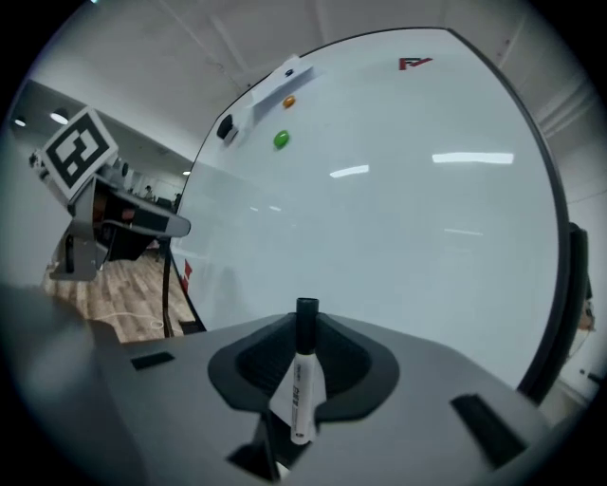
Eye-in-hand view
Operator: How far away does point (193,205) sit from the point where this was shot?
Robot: ~44.4 cm
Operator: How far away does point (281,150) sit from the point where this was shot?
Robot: ~19.8 cm
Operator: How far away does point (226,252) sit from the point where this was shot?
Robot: ~23.5 cm
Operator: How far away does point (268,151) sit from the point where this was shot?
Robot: ~21.7 cm
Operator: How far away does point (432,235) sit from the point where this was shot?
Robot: ~8.6 cm
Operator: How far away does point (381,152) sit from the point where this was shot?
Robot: ~11.6 cm
